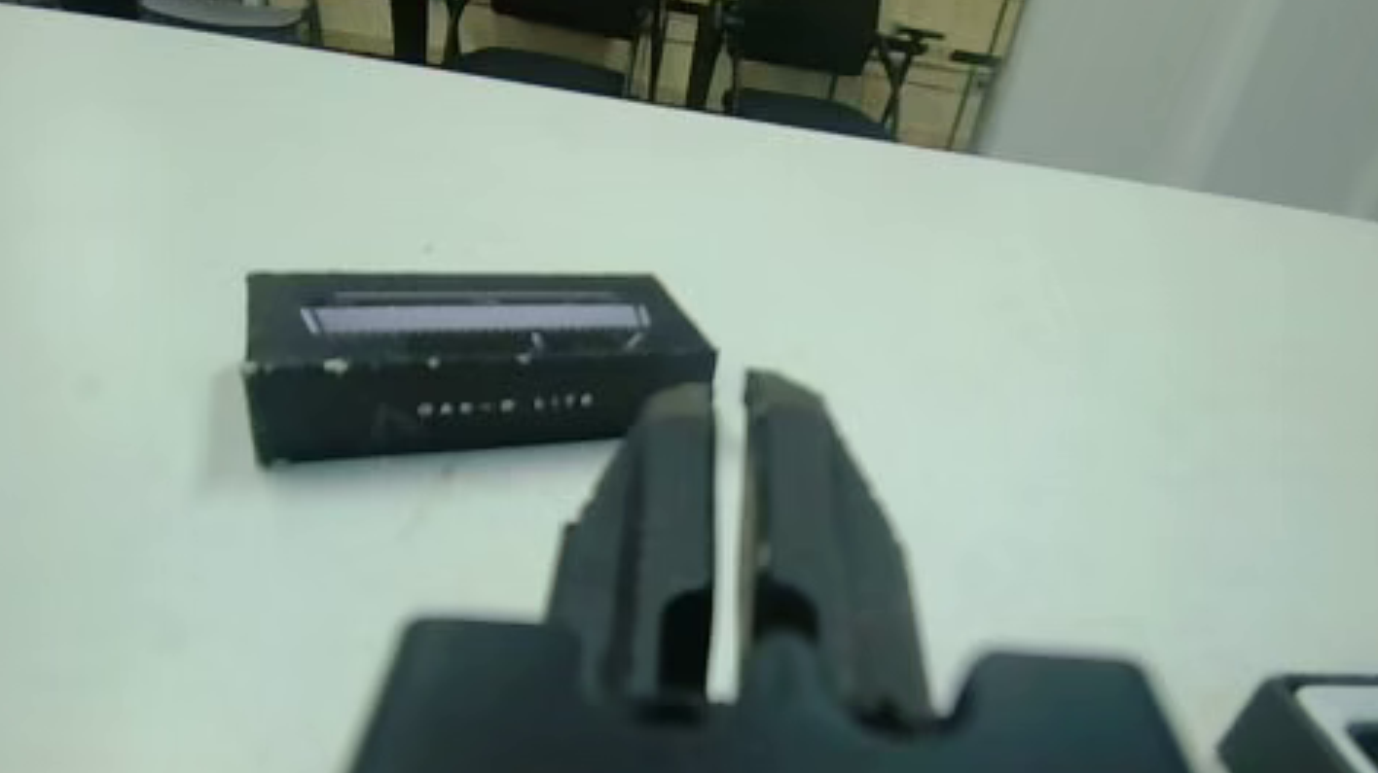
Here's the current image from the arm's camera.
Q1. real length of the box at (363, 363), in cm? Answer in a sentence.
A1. In the real world, the longest dimension of the box at (363, 363) is about 10.9 centimetres.

